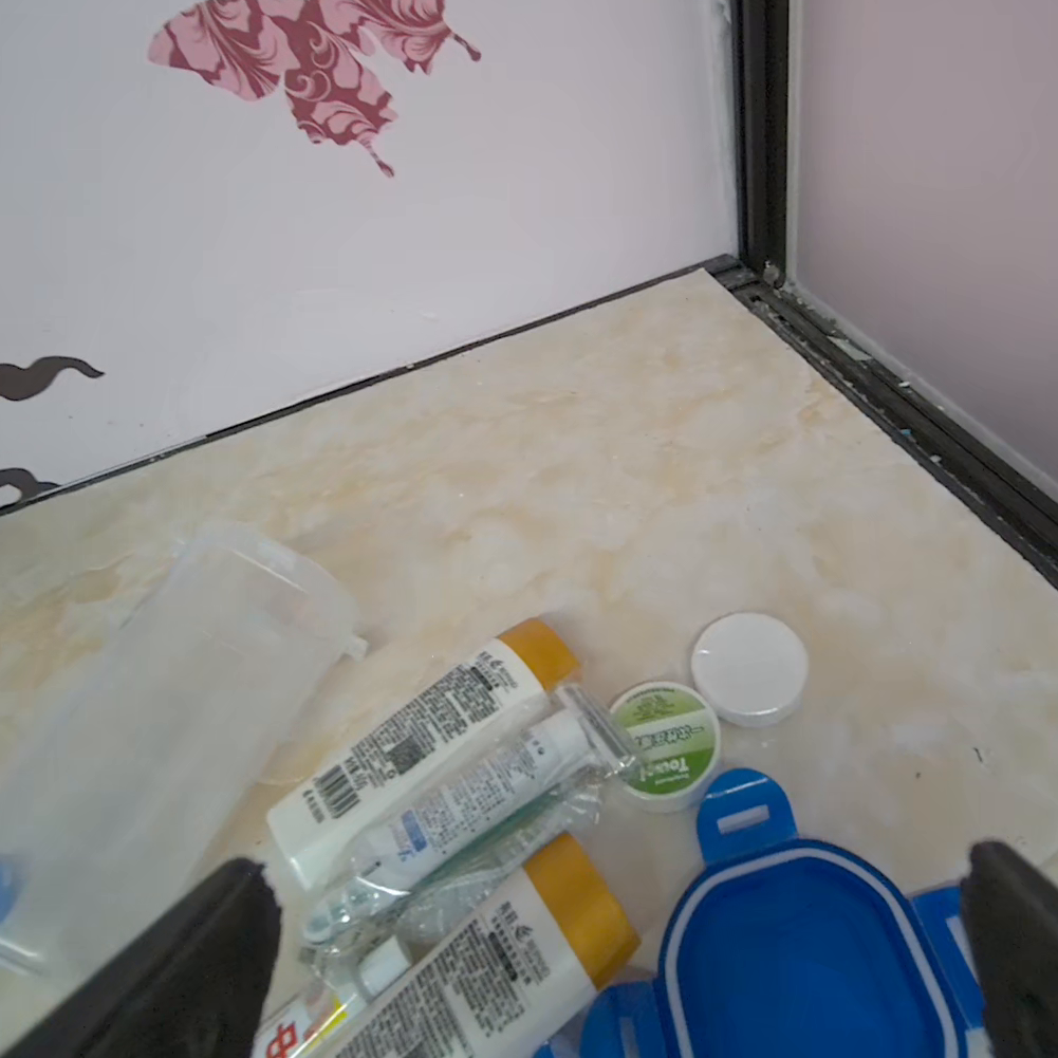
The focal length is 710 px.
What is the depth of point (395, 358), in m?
0.547
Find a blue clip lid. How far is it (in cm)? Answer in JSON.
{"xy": [802, 988], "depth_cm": 21.4}
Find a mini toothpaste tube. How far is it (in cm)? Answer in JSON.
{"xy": [474, 799], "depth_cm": 24.4}
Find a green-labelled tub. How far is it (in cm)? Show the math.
Location: (659, 741)
Endpoints: (657, 681), (682, 806)
Apparent size = sqrt((682 - 657)^2 + (806 - 681)^2) = 127 px
Real size: about 4.6 cm
Distance from the camera = focal length * real size / apparent size = 710 * 4.6 / 127 = 25.7 cm
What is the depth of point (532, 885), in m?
0.226
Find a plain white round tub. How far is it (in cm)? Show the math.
Location: (747, 669)
Endpoints: (689, 670), (809, 670)
Apparent size = 809 - 689 = 120 px
Real size: about 4.8 cm
Distance from the camera = focal length * real size / apparent size = 710 * 4.8 / 120 = 28.4 cm
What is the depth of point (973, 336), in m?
0.419
